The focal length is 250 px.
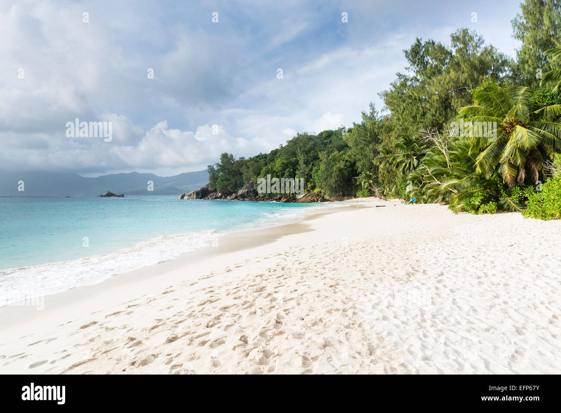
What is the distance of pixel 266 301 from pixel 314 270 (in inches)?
76.6

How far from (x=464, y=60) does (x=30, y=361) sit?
33.6 metres

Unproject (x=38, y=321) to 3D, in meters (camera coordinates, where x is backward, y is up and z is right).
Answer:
(-4.53, -2.09, -4.42)

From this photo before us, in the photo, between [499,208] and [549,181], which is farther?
[499,208]

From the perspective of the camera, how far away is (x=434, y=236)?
9461mm

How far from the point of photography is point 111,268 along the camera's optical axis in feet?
25.9

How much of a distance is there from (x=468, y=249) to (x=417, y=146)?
98.7 feet

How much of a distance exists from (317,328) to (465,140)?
17.7 meters

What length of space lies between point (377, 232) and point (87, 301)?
34.4 feet

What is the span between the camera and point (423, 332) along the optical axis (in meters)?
2.96

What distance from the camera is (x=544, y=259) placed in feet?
18.3

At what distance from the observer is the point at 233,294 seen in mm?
4555

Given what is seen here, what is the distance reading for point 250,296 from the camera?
173 inches

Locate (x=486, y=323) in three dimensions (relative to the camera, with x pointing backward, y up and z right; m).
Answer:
(-3.14, -1.48, 2.61)

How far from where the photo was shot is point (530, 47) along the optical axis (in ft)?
74.3

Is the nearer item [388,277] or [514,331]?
[514,331]

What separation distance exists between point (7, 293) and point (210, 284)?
17.1 feet

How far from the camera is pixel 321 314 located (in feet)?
11.4

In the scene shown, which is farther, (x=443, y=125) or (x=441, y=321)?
(x=443, y=125)

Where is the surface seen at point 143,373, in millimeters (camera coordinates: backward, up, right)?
(-2432, -1629, -1337)

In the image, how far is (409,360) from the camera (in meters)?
2.42
